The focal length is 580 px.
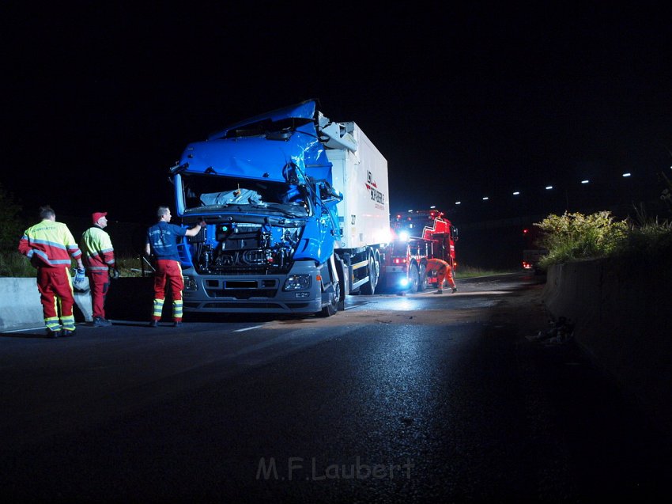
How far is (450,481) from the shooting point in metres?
2.79

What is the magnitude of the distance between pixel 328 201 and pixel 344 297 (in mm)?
2045

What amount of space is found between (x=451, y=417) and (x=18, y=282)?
8.60m

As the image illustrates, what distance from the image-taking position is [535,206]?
167ft

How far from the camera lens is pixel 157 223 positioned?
9.39 metres

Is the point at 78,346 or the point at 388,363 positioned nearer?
the point at 388,363

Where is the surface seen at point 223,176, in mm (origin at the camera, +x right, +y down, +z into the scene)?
(-2005, -1351, 10375)

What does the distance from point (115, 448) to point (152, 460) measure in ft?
1.15

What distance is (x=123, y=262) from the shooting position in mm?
16531

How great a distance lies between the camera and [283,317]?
35.8ft

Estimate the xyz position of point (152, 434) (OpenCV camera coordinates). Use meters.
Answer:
(-1.11, 1.10, 3.53)

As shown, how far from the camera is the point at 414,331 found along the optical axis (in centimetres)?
812

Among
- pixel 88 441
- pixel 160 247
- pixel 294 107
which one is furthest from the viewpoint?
pixel 294 107

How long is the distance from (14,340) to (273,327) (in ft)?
11.8

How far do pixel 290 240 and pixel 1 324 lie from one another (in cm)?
486

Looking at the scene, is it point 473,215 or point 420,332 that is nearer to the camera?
point 420,332

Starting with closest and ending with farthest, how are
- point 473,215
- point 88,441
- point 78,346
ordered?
point 88,441 < point 78,346 < point 473,215

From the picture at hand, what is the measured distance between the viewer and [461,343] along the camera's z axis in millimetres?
7004

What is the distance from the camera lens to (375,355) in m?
6.23

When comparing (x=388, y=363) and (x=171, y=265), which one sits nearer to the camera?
(x=388, y=363)

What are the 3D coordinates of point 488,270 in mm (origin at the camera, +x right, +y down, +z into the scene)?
(12581, 1503, 48188)

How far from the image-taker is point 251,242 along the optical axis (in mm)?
10094

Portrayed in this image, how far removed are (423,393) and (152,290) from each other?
29.0ft
